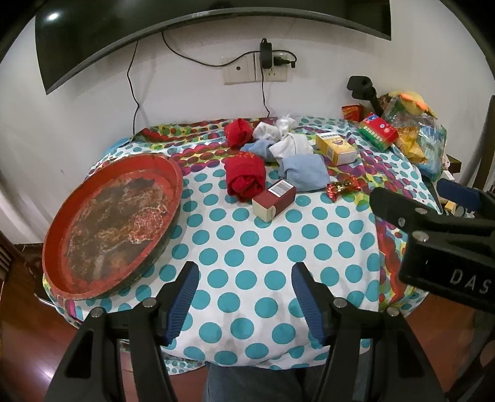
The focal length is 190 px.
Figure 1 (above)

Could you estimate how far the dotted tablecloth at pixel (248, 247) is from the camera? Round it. 0.23 meters
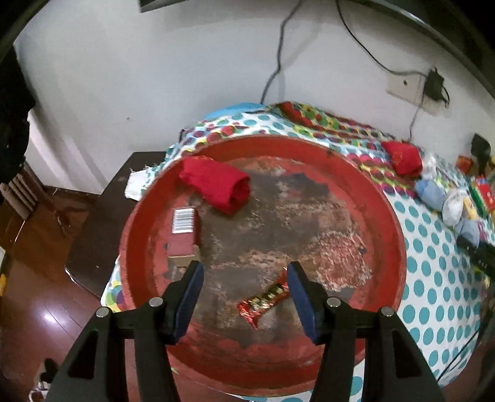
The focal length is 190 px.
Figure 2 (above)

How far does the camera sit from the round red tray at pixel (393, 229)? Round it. 0.18 meters
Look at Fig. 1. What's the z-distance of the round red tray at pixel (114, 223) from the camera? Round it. 0.28 meters
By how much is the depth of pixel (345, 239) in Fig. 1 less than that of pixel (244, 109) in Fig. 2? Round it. 0.14 meters
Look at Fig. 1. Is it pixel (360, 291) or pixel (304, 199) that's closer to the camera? Pixel (360, 291)
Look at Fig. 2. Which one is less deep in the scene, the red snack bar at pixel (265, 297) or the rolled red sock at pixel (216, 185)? The red snack bar
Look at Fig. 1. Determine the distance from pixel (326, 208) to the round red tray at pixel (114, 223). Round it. 0.35 meters
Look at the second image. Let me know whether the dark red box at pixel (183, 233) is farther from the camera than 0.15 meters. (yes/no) Yes
